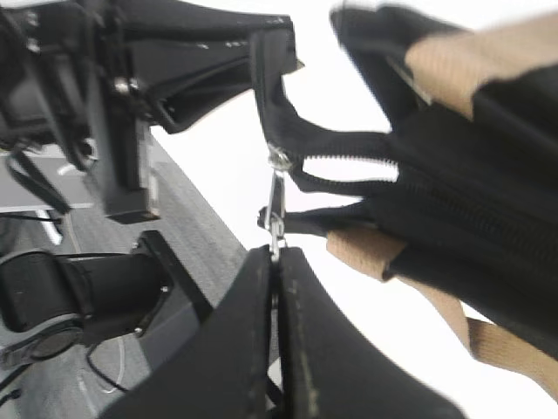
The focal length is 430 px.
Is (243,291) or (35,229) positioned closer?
(243,291)

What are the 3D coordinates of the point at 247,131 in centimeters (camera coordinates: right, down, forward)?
(-3.6, -6.6, 45.4)

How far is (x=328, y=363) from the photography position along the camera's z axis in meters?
0.07

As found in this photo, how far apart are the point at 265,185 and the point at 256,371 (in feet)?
1.24

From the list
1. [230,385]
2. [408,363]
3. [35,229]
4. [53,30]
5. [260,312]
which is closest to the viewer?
[230,385]

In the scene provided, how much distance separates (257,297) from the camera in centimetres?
9.0

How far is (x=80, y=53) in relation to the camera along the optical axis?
0.18m

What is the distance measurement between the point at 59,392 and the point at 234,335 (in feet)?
8.28

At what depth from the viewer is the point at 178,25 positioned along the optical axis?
18.8 centimetres

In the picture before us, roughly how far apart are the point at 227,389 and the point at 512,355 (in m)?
0.25

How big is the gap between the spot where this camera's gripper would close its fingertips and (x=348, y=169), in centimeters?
26.6

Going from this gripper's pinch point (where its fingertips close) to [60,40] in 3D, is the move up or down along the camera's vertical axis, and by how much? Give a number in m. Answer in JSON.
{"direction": "up", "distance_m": 0.090}

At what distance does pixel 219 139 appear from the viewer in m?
0.48

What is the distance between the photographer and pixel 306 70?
399 mm

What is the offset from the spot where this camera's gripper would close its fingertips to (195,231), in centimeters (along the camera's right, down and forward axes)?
(-31.7, 11.7, 147.7)

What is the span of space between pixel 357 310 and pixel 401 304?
0.143 ft

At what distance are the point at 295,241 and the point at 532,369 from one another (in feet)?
0.74

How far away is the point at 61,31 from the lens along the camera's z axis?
18.1 centimetres

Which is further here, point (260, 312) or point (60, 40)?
point (60, 40)

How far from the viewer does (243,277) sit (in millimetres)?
99

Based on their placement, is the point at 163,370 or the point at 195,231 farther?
the point at 195,231

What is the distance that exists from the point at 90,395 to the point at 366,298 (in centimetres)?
200.1

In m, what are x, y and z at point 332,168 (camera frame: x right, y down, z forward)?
(0.047, -0.022, 0.386)

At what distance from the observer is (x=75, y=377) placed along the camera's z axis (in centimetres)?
202.9

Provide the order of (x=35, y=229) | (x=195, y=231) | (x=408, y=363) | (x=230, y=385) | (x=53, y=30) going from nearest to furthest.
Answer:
(x=230, y=385) < (x=53, y=30) < (x=408, y=363) < (x=195, y=231) < (x=35, y=229)

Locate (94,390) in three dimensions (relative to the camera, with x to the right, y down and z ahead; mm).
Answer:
(-825, 872, 1911)

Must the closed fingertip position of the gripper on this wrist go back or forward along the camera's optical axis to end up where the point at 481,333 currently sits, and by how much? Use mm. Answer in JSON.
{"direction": "forward", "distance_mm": 139}
